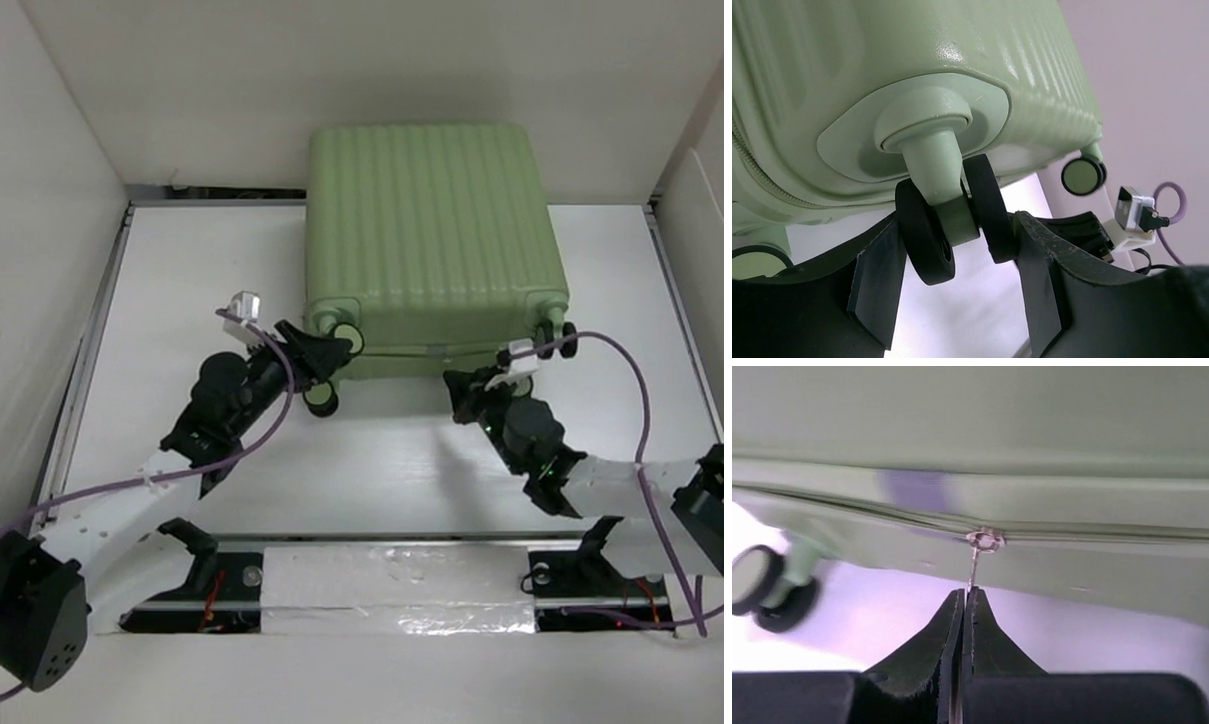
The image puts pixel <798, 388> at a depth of 135 mm.
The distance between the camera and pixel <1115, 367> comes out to 93 mm.
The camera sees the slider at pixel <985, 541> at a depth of 156 mm.
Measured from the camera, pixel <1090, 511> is 132 mm away.
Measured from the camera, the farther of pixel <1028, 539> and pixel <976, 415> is pixel <1028, 539>.
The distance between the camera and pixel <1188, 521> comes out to 125 mm.
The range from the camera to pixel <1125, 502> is 124 mm.
